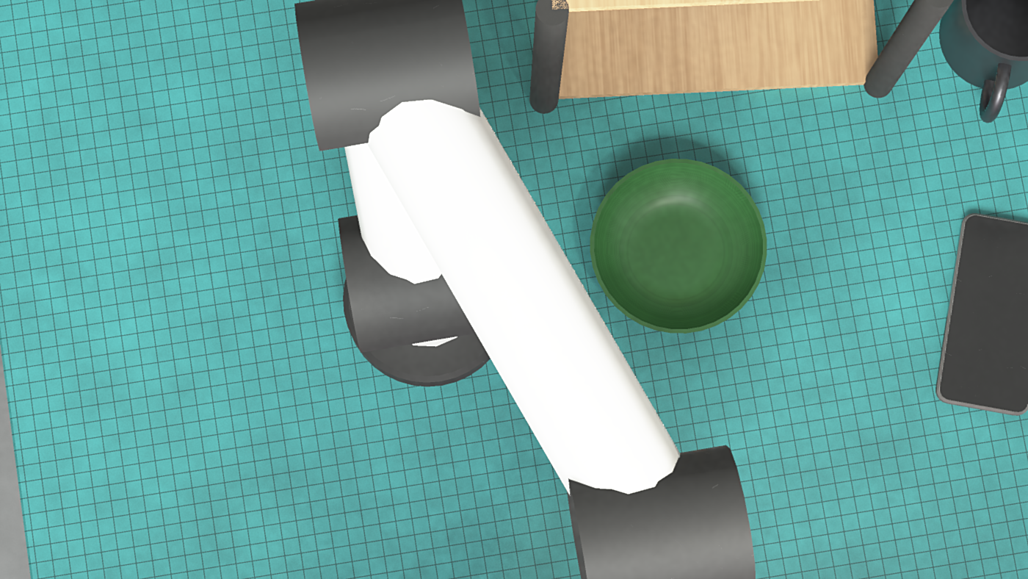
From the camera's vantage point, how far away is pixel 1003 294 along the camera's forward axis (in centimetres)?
177.2

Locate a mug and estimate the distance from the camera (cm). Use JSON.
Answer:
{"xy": [980, 59], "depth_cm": 174.3}

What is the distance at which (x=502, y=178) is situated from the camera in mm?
1461

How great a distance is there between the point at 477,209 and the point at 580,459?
16.2 cm

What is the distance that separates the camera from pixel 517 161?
179.2 cm

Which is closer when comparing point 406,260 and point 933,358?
point 406,260

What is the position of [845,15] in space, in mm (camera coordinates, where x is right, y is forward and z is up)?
(247, 1804, 204)

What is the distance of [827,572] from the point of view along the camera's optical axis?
68.80 inches

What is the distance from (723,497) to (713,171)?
0.39m

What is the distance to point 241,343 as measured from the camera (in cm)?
176.9

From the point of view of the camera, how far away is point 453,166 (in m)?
1.45

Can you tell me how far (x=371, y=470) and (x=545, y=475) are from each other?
0.13m

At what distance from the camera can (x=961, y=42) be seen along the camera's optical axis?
5.745 feet

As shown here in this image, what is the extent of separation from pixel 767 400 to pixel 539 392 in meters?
0.36

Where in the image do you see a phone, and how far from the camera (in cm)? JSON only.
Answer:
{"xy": [987, 319], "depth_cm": 176.9}

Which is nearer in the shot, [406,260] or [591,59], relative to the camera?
[406,260]

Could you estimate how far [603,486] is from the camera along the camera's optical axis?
1.45m

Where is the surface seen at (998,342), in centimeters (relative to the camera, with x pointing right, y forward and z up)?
(35.4, 176.6, -3.8)

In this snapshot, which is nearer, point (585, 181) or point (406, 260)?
point (406, 260)
